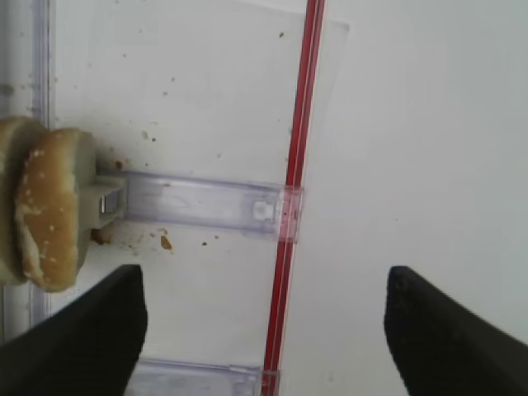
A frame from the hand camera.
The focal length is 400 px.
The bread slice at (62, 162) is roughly 2.9 cm across.
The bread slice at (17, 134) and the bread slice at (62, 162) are 2.9 cm apart.
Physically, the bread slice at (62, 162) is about 7.7 cm in length.
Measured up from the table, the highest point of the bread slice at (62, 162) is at 8.4 cm.
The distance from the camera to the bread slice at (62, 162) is 18.6 cm.
